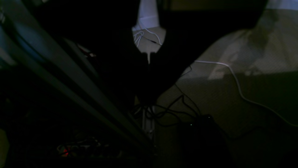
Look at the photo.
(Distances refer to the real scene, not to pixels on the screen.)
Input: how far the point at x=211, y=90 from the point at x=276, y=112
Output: About 27.0 centimeters.
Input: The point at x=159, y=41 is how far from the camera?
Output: About 84.1 centimeters.
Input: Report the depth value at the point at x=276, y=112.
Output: About 54.5 centimeters.
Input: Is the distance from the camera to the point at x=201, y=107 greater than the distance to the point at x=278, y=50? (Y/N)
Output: N.
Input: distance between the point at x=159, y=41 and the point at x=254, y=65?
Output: About 57.0 centimeters.
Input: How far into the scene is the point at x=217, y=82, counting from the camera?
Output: About 67.8 centimeters.
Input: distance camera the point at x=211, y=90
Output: About 65.4 centimeters.
